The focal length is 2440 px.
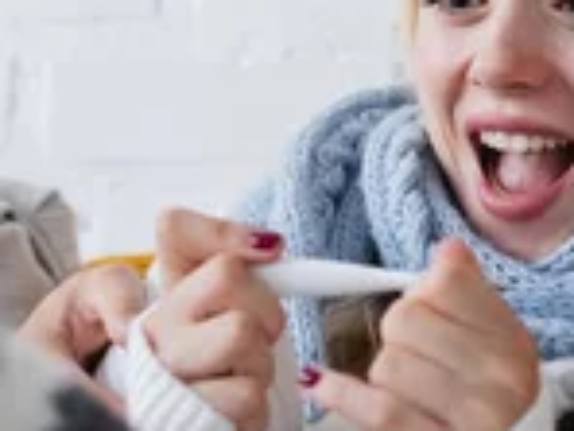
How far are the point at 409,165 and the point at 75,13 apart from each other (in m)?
0.53

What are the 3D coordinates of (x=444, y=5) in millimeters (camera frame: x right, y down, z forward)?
(80, -107, 1245)

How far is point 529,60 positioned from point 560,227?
0.09m

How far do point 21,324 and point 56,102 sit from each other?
449 millimetres

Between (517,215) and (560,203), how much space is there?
0.02 meters

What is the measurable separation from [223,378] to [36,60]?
0.73 m

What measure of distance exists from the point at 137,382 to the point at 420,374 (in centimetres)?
14

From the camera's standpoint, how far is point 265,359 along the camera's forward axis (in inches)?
41.1

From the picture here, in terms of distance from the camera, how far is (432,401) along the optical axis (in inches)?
38.2

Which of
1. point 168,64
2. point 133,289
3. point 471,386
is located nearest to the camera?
point 471,386

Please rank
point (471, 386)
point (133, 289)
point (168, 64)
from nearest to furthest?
point (471, 386) < point (133, 289) < point (168, 64)

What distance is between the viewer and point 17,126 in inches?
68.0

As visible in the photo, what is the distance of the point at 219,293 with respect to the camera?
41.1 inches

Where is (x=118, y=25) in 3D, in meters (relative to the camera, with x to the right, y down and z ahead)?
(-0.11, -0.13, 1.70)

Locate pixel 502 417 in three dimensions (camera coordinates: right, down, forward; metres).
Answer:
(0.09, 0.08, 0.97)

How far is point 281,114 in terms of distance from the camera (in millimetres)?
1662

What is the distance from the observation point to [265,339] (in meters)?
1.04

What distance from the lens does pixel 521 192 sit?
123 centimetres

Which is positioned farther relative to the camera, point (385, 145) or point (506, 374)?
point (385, 145)

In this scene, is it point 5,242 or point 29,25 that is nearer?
point 5,242

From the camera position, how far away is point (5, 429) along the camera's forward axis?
1.87ft

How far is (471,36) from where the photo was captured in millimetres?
1224

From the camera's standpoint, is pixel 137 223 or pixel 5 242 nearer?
pixel 5 242
